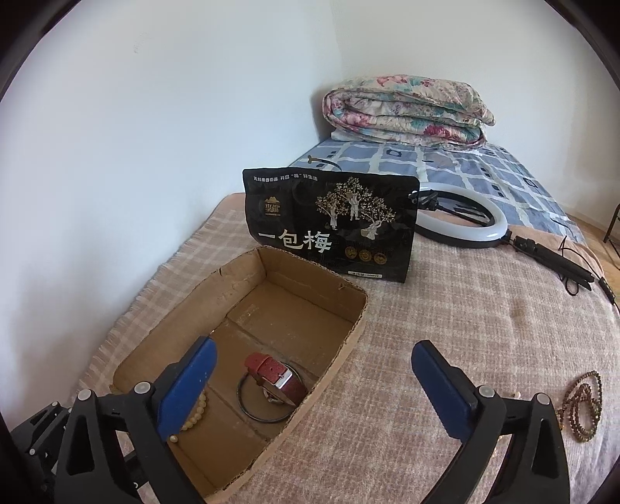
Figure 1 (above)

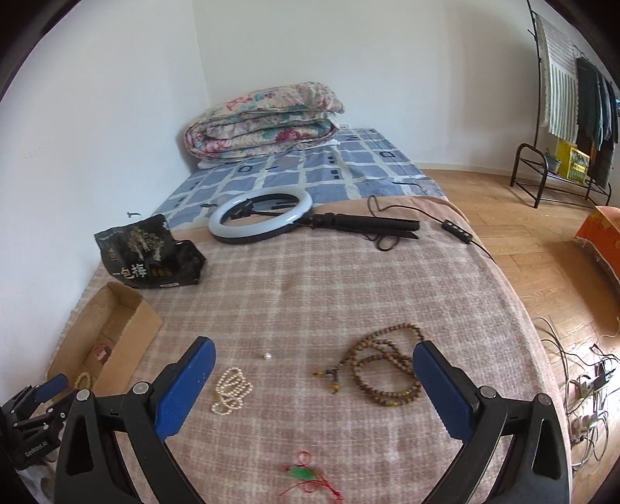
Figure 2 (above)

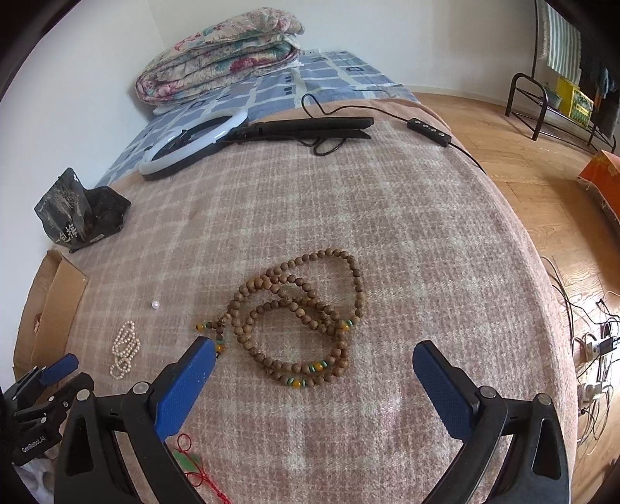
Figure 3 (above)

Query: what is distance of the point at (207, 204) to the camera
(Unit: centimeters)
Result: 26.9 cm
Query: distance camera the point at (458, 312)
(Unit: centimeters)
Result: 15.4 cm
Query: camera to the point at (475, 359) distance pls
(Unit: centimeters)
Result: 13.3 cm
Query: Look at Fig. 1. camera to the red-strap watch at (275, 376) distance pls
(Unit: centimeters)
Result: 17.9 cm
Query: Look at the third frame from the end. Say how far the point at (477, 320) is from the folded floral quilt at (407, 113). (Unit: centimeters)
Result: 90.8 cm
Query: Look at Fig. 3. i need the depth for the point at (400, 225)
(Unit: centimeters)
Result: 20.1 cm
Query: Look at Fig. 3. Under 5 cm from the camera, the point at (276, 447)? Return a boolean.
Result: False
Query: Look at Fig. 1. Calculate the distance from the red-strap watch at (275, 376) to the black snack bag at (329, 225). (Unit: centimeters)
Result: 19.9 cm
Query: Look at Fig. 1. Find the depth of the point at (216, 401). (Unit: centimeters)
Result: 21.2 cm
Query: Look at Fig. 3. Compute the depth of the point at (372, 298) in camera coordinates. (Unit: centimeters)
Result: 17.3 cm
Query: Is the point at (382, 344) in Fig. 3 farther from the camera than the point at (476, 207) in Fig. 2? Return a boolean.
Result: False
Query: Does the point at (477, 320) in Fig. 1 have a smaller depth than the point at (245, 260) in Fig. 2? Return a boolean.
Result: True
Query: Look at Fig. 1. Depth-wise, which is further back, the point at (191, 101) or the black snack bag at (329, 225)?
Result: The point at (191, 101)
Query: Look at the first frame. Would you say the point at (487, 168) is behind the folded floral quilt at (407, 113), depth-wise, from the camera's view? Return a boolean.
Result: False
